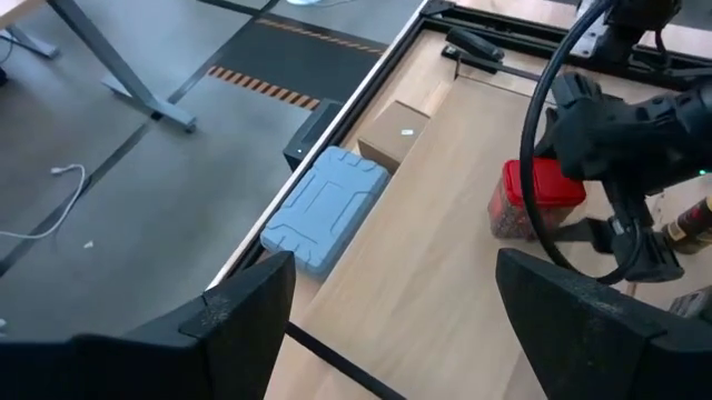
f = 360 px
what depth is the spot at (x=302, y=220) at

0.5 m

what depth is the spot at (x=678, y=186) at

0.5 m

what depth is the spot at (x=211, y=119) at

1.9 m

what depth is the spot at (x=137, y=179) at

1.7 m

